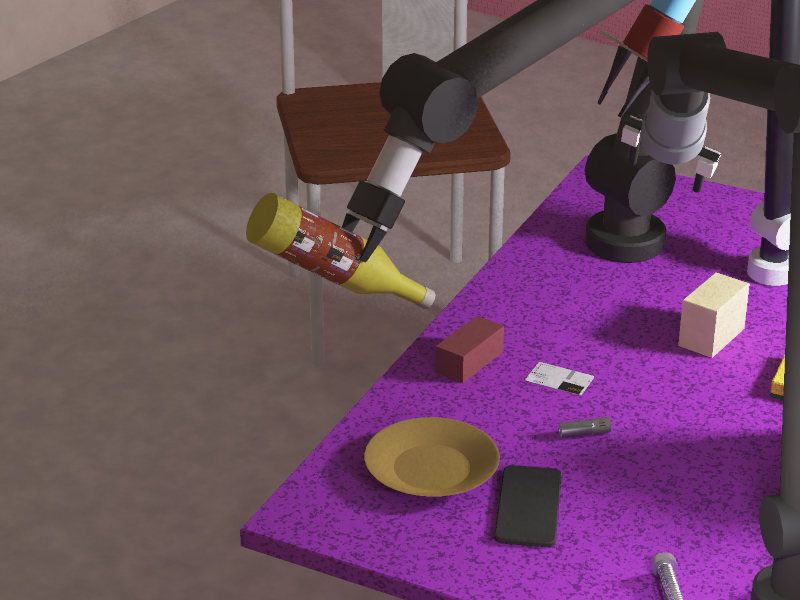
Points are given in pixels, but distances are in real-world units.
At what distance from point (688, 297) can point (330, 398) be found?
1261mm

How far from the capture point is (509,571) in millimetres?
2190

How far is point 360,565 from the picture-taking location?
2200 millimetres

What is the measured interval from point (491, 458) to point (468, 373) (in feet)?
0.72

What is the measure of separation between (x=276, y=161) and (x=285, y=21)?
2.861 feet

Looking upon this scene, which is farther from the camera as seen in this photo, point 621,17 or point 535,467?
point 621,17

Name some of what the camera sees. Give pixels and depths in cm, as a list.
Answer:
- phone (528, 506): 228.8 cm
- block (469, 349): 254.0 cm

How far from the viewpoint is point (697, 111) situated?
2.23 metres

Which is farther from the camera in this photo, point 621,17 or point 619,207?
point 621,17

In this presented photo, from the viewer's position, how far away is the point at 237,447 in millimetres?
3557

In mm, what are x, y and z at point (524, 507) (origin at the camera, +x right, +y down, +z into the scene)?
(159, 264, 2286)

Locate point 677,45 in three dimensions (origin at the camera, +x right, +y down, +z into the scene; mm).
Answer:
(331, -304, 2142)

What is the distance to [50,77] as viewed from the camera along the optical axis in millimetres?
5110

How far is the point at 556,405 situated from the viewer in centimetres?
249.9

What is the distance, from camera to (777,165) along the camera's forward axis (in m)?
2.68

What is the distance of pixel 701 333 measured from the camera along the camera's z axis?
259.6 centimetres

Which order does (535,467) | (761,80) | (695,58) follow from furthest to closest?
(535,467), (695,58), (761,80)

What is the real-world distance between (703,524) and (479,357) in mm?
447
